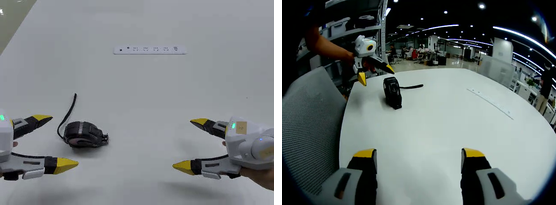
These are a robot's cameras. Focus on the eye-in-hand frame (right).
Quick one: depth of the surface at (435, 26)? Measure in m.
4.24 meters
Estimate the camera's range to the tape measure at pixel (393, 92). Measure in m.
0.29 meters
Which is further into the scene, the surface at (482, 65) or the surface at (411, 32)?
the surface at (411, 32)
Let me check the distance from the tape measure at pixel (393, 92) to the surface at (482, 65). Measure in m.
1.15 meters
